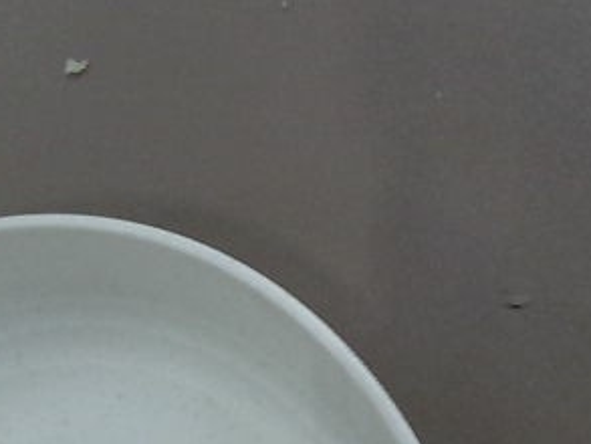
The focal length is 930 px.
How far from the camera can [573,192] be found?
7.39 inches

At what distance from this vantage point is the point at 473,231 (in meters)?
0.194

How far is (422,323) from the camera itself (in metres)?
0.192

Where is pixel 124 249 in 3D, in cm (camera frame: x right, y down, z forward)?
(-3.5, 0.6, 20.2)

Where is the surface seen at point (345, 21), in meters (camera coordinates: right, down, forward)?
(0.012, -0.046, 0.220)

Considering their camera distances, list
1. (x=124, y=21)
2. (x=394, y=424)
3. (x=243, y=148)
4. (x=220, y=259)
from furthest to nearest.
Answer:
(x=124, y=21)
(x=243, y=148)
(x=220, y=259)
(x=394, y=424)

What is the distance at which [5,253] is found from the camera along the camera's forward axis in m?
0.212

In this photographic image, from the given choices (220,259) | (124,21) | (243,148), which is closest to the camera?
(220,259)

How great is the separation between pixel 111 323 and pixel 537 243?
9.5 centimetres

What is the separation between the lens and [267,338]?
0.626 ft

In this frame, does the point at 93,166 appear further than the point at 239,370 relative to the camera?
Yes

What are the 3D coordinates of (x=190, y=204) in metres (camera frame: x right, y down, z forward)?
(-0.024, -0.004, 0.222)

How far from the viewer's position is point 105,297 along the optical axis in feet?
0.688

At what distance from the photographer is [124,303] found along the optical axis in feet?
0.685

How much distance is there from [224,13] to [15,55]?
0.058 meters

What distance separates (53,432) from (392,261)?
8.5cm

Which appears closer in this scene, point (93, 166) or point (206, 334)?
point (206, 334)

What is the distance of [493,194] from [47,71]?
0.121 m

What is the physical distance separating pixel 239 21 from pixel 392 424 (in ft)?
0.357

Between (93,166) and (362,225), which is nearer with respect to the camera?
(362,225)

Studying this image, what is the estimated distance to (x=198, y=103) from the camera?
229 mm

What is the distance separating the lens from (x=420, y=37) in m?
0.212

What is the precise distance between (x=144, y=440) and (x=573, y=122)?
0.115 metres
